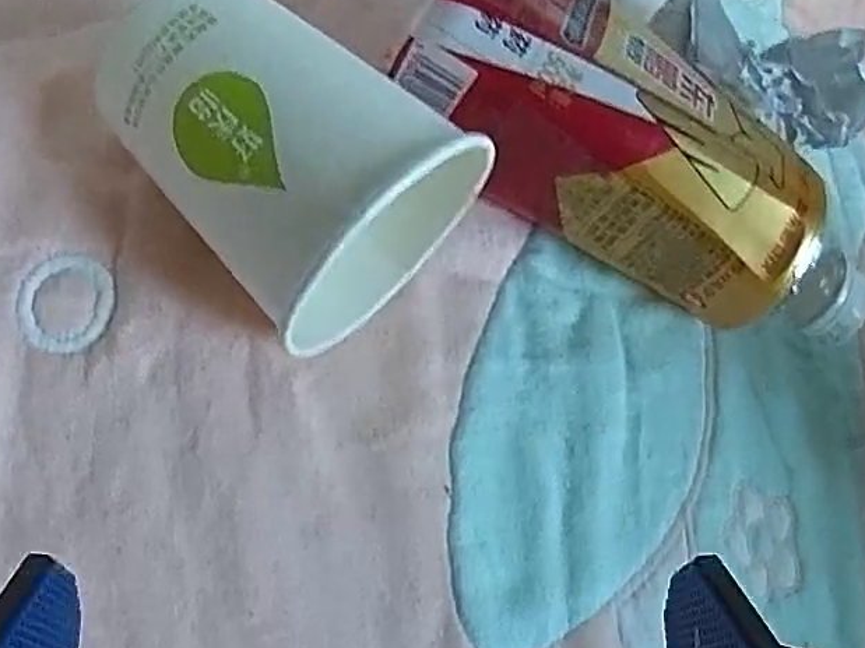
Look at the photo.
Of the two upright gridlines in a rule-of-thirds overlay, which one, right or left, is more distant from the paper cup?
Right.
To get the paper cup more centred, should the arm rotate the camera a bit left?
Yes.
